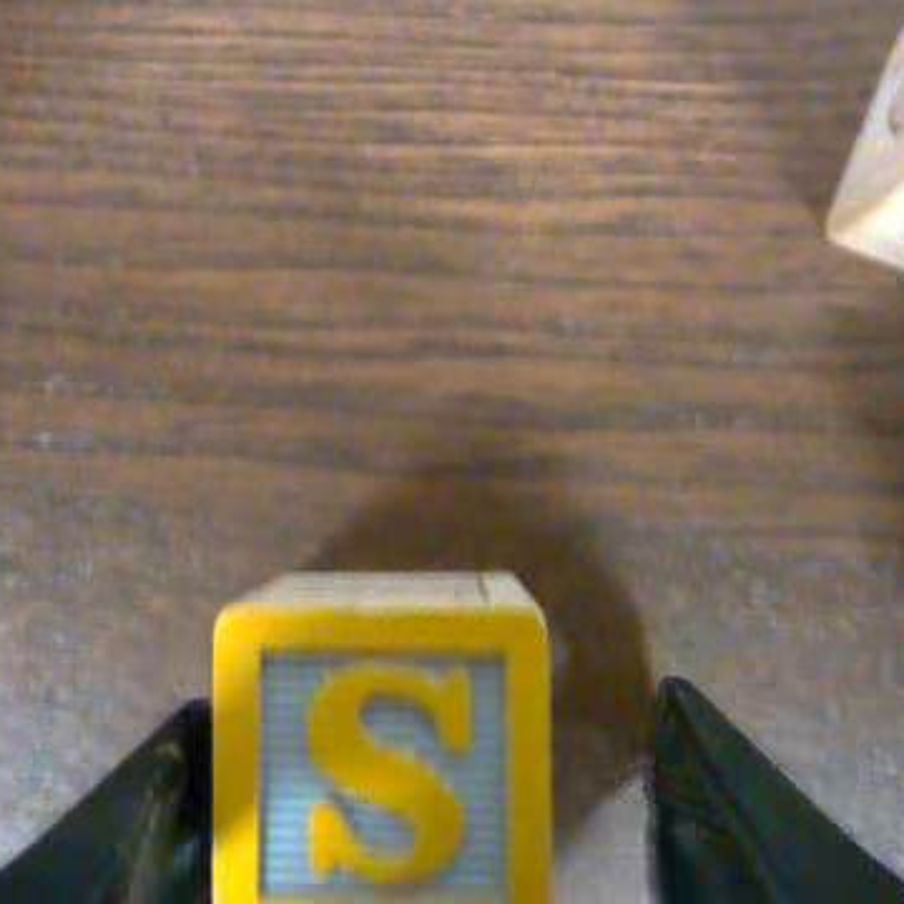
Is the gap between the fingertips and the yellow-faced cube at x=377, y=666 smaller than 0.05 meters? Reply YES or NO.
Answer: YES
